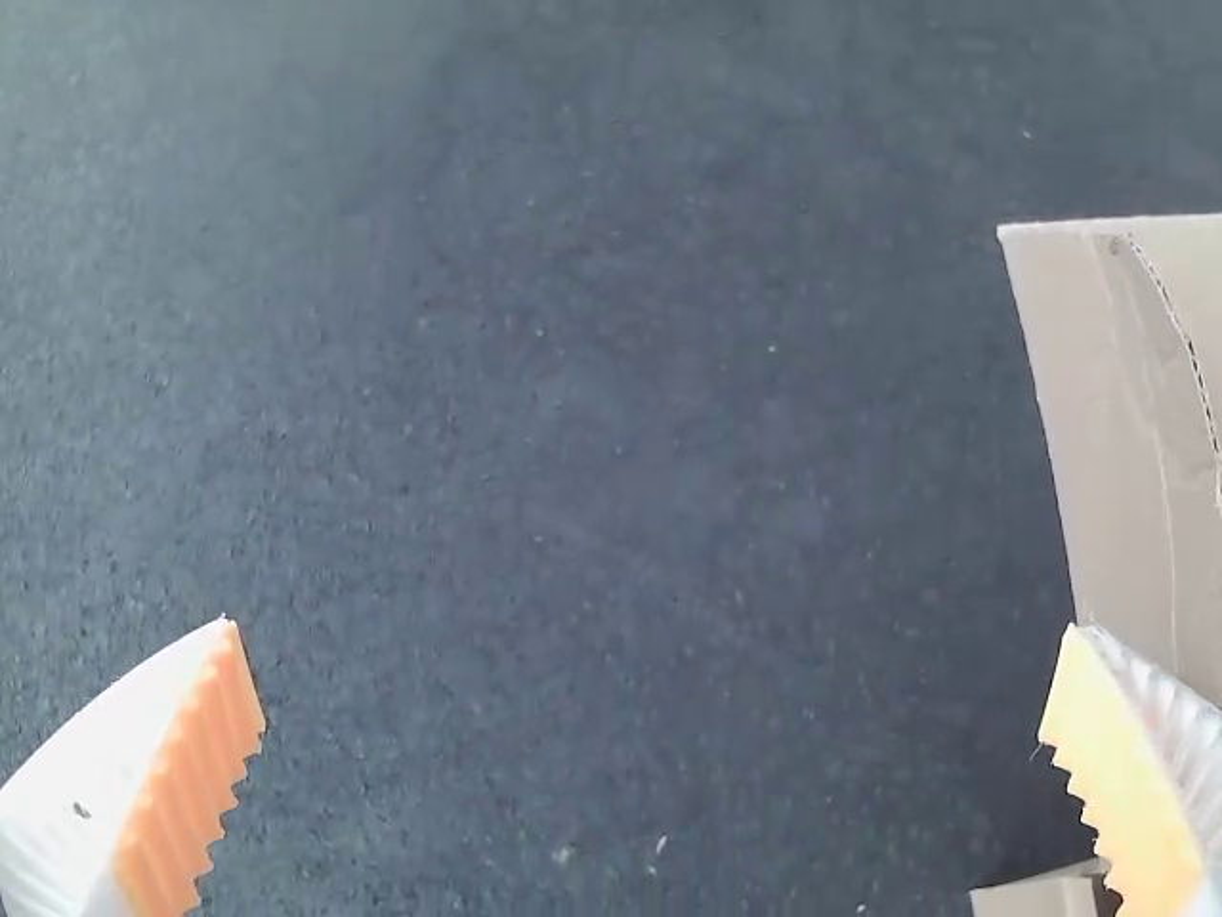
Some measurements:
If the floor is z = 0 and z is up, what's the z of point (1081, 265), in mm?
It's 121 millimetres up.
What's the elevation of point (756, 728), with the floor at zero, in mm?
Its height is 0 millimetres.
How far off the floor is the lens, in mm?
The camera is at 278 millimetres.
